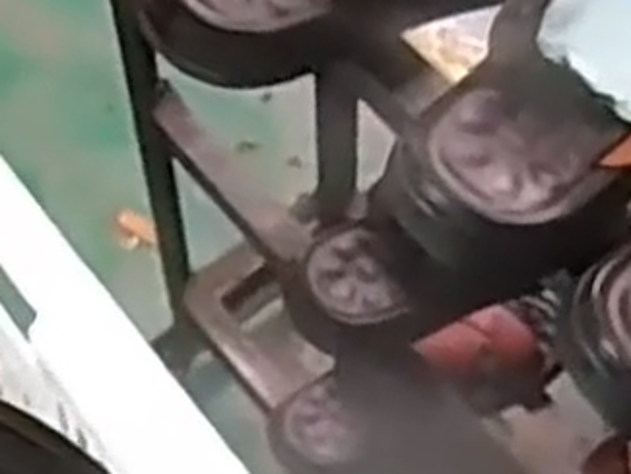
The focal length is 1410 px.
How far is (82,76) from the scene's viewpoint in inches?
63.78

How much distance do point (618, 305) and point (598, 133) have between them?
9.1cm

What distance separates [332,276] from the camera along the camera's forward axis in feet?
3.101

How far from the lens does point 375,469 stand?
1270 millimetres

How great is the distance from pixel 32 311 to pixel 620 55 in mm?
285

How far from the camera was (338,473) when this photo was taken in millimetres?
1267

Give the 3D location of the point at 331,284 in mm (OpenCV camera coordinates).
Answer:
(10, 31, 939)

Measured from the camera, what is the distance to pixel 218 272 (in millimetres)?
1324

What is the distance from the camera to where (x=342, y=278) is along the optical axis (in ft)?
3.096

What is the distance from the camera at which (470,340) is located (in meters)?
1.213

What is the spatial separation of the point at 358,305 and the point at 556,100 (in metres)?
0.325

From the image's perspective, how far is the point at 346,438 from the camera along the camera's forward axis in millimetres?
1262

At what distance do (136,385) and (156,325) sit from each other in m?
0.794

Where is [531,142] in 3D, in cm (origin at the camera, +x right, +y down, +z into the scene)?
(9.5, -4.1, 61.9)

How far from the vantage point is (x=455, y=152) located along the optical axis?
61.7cm

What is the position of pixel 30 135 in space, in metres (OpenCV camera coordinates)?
(-0.307, -0.110, 1.527)
